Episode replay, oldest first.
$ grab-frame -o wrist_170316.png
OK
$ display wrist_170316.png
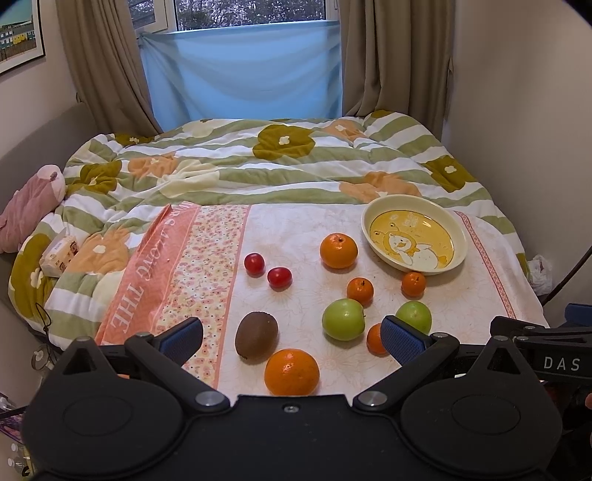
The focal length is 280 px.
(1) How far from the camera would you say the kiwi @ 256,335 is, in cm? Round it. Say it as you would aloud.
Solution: thirty-two centimetres
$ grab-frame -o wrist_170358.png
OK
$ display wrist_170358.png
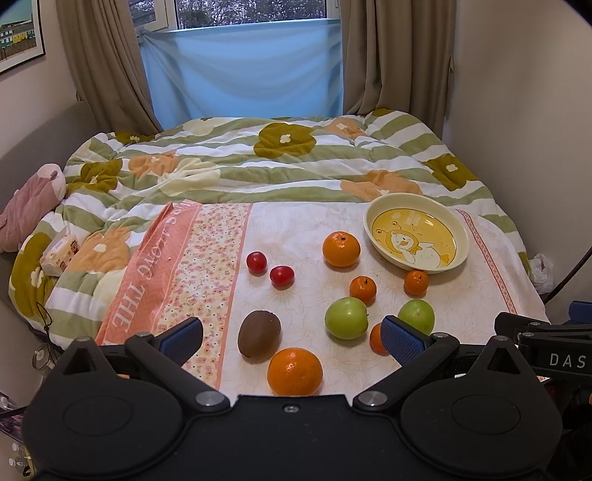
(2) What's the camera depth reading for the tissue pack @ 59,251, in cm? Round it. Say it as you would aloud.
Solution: sixty-three centimetres
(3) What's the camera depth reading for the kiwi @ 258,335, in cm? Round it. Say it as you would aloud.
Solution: thirty-two centimetres
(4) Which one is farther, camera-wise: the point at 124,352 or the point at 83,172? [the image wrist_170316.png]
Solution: the point at 83,172
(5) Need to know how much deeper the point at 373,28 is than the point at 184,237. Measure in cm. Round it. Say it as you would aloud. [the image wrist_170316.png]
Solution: forty-two centimetres
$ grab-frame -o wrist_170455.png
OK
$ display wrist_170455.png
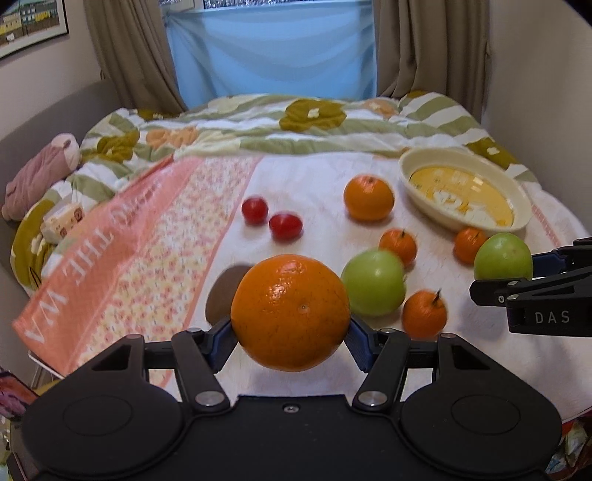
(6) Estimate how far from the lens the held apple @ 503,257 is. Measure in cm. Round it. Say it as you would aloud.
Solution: fifteen centimetres
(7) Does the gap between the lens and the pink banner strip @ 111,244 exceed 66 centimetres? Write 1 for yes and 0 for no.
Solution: 0
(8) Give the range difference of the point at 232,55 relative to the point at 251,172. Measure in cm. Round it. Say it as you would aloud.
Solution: eighty-two centimetres
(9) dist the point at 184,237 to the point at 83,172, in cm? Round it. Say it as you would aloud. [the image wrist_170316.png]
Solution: ninety-two centimetres
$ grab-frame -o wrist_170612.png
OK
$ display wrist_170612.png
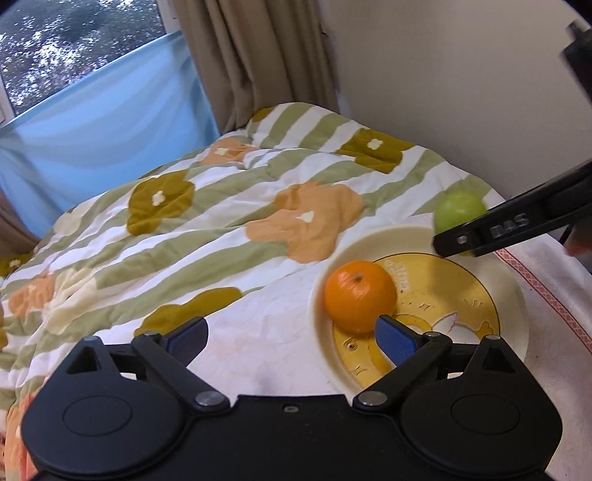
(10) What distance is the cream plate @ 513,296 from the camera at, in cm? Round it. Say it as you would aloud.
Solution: nineteen centimetres
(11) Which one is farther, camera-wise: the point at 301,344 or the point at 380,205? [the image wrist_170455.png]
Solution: the point at 380,205
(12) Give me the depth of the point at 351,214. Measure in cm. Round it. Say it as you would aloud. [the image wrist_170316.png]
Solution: fifty-two centimetres
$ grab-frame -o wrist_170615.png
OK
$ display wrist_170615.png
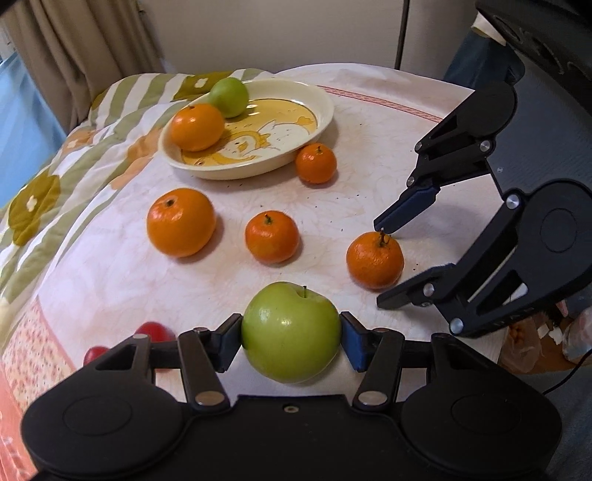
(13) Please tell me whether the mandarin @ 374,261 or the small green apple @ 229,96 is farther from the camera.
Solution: the small green apple
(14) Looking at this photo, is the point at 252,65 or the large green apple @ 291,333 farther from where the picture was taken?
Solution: the point at 252,65
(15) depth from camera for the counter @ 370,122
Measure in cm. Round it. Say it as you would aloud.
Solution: twenty-nine centimetres
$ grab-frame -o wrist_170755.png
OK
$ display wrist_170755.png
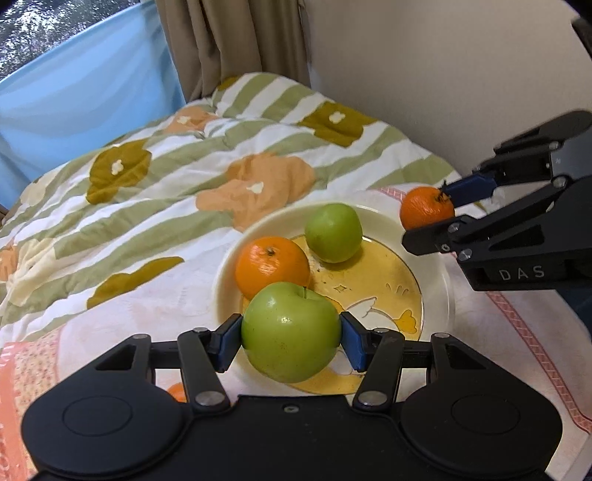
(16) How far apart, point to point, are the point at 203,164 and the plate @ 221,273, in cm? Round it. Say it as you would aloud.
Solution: fifty-two centimetres
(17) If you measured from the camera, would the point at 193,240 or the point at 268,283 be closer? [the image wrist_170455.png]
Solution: the point at 268,283
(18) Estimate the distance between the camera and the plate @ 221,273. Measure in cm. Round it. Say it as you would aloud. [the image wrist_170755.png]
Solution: twenty-three centimetres
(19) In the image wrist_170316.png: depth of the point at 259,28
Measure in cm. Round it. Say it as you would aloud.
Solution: one hundred eleven centimetres
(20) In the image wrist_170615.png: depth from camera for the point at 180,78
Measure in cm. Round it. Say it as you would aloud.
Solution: eighty-one centimetres
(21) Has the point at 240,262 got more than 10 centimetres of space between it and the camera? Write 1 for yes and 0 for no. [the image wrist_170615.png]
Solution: 1
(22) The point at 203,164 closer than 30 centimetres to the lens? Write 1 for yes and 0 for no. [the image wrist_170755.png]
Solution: 0
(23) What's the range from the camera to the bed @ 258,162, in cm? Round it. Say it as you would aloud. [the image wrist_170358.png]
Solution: ninety-nine centimetres
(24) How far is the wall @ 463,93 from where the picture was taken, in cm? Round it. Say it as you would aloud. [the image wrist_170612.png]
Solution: sixty-five centimetres
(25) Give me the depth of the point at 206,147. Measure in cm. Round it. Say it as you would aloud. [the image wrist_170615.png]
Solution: twenty-seven centimetres
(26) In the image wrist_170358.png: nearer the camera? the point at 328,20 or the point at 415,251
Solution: the point at 415,251
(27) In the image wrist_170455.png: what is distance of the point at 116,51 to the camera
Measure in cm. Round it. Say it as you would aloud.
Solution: ninety-nine centimetres
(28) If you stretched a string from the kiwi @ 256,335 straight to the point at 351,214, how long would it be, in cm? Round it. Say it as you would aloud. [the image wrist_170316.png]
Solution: thirty-one centimetres
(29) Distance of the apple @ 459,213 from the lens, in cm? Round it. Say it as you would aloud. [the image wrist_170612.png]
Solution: seventeen centimetres
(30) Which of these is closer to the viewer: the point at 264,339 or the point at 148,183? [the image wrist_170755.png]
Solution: the point at 264,339
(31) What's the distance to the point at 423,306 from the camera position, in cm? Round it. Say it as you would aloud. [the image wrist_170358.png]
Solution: thirty-two centimetres
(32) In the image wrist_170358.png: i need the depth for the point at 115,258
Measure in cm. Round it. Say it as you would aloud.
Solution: seventy-one centimetres
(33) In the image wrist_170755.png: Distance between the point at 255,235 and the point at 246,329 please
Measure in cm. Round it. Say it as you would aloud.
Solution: fourteen centimetres
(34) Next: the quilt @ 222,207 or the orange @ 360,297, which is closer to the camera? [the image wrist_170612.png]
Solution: the orange
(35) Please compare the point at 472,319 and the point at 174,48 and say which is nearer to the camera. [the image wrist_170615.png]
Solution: the point at 472,319
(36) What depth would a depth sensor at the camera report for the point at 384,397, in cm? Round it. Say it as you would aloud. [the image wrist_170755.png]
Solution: six centimetres
